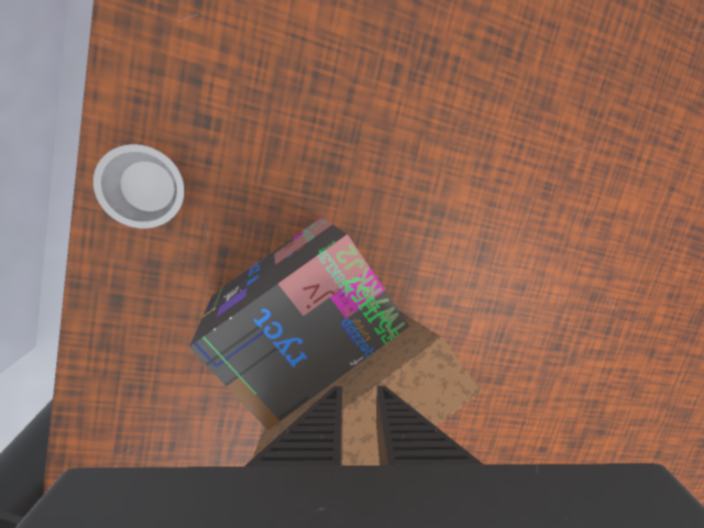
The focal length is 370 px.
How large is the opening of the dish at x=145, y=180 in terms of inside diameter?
5 cm.

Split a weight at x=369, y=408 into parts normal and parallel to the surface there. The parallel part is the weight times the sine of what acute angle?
17 degrees.

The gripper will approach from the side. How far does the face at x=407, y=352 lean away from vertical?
16 degrees.

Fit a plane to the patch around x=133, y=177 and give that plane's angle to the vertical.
90 degrees.

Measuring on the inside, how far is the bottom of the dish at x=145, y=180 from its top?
2 cm.

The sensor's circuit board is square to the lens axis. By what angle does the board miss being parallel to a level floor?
18 degrees.

